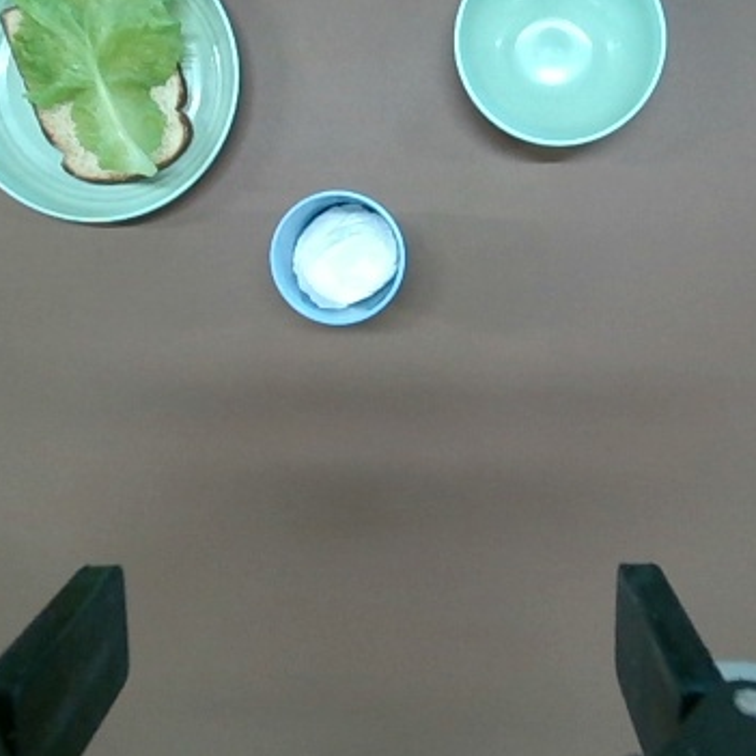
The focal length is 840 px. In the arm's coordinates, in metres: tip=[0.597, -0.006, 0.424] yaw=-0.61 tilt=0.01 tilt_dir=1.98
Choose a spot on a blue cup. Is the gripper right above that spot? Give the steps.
Blue cup: pixel (302, 214)
Spot straight below the gripper: (418, 304)
Offset right in the image ≈ -0.071 m
Offset up in the image ≈ 0.066 m
Image right, in the arm's axes = (cos(yaw), sin(yaw)) = (cos(-0.61), sin(-0.61)) = (0.820, -0.573)
Image up, in the arm's axes = (-sin(yaw), cos(yaw)) = (0.573, 0.820)
Move = offset right × image right + offset up × image up = -0.071 × (0.820, -0.573) + 0.066 × (0.573, 0.820) = (-0.020, 0.095) m
Target = tip + move = (0.597, -0.006) + (-0.020, 0.095) = (0.577, 0.089) m
Length of the move = √((-0.020)² + 0.095²) = 0.097 m
Lined up (within 0.02 m)? 0.097 ≥ 0.02, so no
